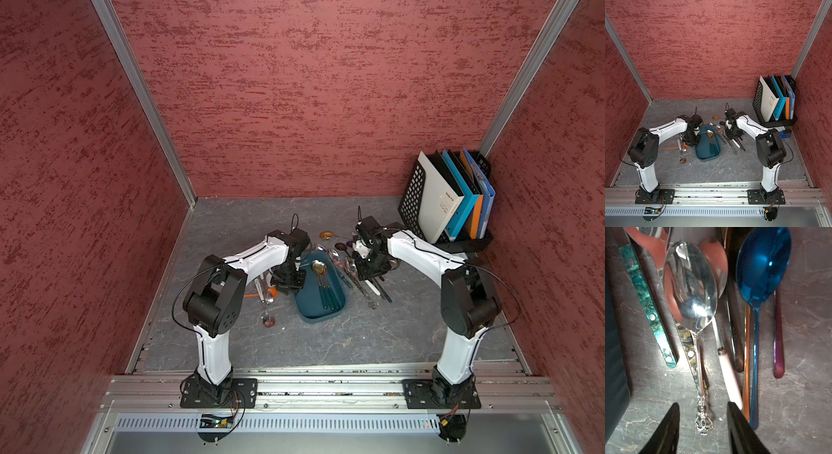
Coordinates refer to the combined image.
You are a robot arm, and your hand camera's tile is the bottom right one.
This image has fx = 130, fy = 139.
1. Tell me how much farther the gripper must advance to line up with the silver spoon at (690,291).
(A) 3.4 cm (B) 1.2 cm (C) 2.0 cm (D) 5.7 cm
(A) 3.4 cm
